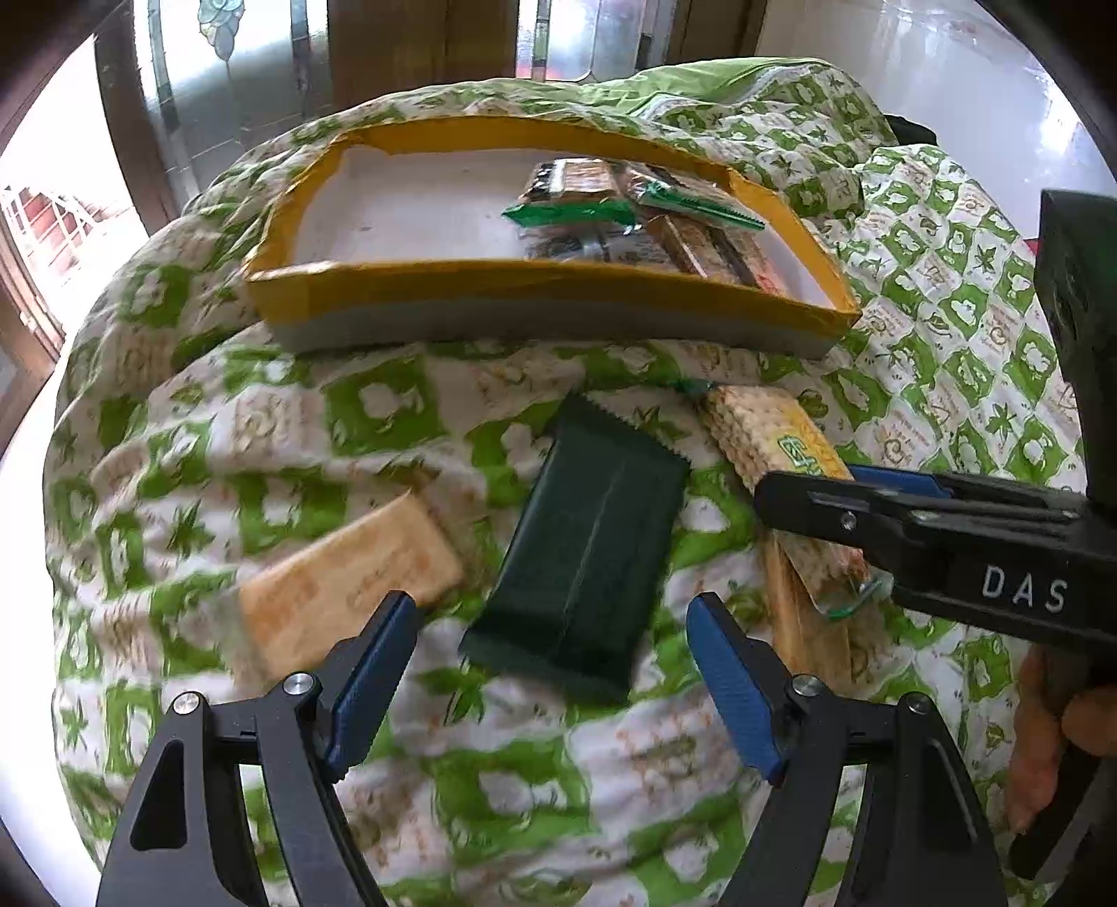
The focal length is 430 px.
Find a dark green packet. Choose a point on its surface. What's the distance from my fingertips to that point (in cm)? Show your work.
Where the fingertips would meet: pixel (551, 591), depth ≈ 13.1 cm
Dark green packet: pixel (590, 559), depth ≈ 12.8 cm
Ahead = object depth - fingertip depth = 12.8 - 13.1 = -0.3 cm
Right of the fingertips ≈ 1.2 cm
Down from the fingertips ≈ -1.1 cm
Distance = √(ahead² + right² + down²) = √((-0.3)² + 1.2² + (-1.1)²) = 1.7 cm
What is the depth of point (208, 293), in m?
0.15
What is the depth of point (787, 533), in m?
0.13
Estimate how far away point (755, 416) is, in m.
0.14
